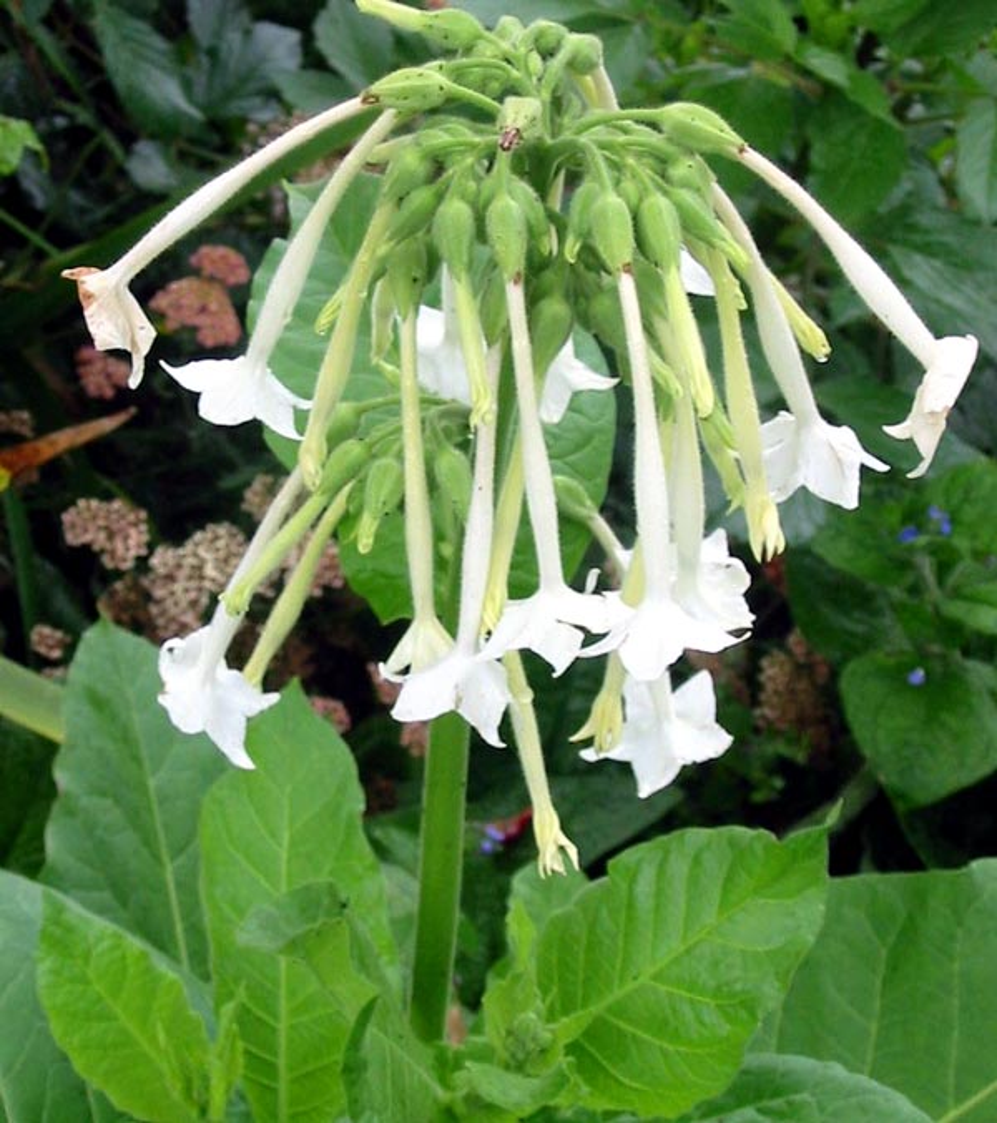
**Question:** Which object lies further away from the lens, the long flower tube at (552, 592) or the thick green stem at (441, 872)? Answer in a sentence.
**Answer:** The thick green stem lies farther out.

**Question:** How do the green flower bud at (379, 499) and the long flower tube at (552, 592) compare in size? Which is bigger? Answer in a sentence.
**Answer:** The long flower tube comes out bigger.

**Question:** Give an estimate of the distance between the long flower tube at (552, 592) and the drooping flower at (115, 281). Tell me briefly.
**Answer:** Roughly 0.109 m.

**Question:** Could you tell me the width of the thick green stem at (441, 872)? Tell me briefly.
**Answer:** Looks like 0.010 m.

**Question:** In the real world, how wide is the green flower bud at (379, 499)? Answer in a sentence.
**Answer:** It measures about 0.007 m.

